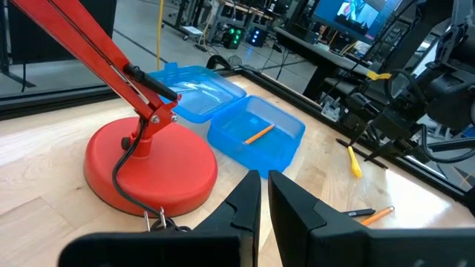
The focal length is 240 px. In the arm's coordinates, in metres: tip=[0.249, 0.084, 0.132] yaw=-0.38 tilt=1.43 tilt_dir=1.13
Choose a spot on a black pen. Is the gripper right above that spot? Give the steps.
Black pen: pixel (364, 212)
Spot straight below the gripper: below the picture
Gap right in the picture ≈ 0.264 m
Gap up in the picture ≈ 0.192 m
Picture right, in the arm's axes = (cos(yaw), sin(yaw)) = (cos(-0.38), sin(-0.38)) = (0.929, -0.371)
Picture up, in the arm's axes = (-sin(yaw), cos(yaw)) = (0.371, 0.929)
Move = gap right · picture right + gap up · picture up = 0.264 · (0.929, -0.371) + 0.192 · (0.371, 0.929) = (0.316, 0.080) m
Target = tip + move = (0.249, 0.084) + (0.316, 0.080) = (0.565, 0.164) m
Length of the move = √(0.316² + 0.080²) = 0.326 m
Lined up (within 0.02 m)? 0.326 ≥ 0.02, so no
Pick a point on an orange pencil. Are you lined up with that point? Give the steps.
Orange pencil: pixel (268, 129)
Spot straight below the gripper: below the picture
Gap right in the picture ≈ 0.105 m
Gap up in the picture ≈ 0.351 m
Picture right, in the arm's axes = (cos(yaw), sin(yaw)) = (cos(-0.38), sin(-0.38)) = (0.929, -0.371)
Picture up, in the arm's axes = (-sin(yaw), cos(yaw)) = (0.371, 0.929)
Move = gap right · picture right + gap up · picture up = 0.105 · (0.929, -0.371) + 0.351 · (0.371, 0.929) = (0.228, 0.287) m
Target = tip + move = (0.249, 0.084) + (0.228, 0.287) = (0.477, 0.371) m
Length of the move = √(0.228² + 0.287²) = 0.367 m
Lined up (within 0.02 m)? 0.367 ≥ 0.02, so no
